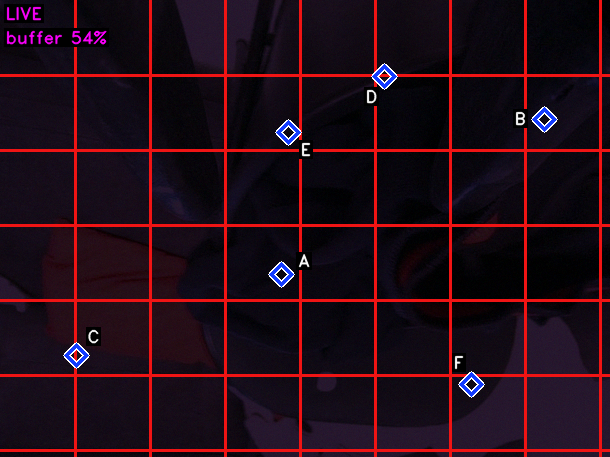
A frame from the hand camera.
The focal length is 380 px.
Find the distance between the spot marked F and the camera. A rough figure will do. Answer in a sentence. The camera is 0.47 meters from the spot marked F.
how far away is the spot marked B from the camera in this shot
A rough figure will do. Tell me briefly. Roughly 0.06 meters from the viewpoint.
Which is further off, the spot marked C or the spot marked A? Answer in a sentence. That's the spot marked C.
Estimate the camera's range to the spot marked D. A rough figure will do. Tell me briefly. 0.14 meters, roughly.
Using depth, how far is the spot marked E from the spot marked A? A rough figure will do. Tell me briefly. Best guess: 0.14 meters.
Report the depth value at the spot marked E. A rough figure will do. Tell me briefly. 0.16 meters, roughly.
